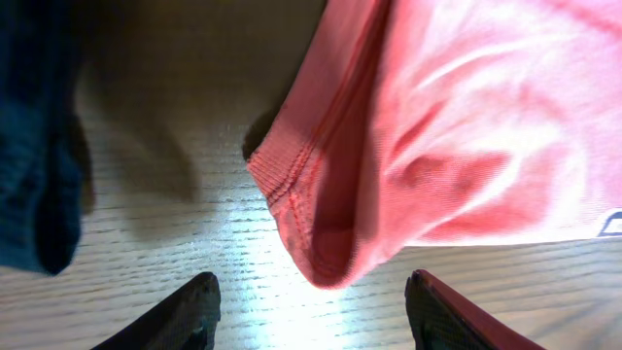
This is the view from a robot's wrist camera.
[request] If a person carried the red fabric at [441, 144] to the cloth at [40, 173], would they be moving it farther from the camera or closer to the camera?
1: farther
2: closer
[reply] 2
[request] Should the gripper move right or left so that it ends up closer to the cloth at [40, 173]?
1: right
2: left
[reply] 2
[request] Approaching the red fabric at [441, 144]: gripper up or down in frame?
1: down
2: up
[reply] 2
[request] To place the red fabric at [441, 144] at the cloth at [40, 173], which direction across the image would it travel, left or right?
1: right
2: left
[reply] 2
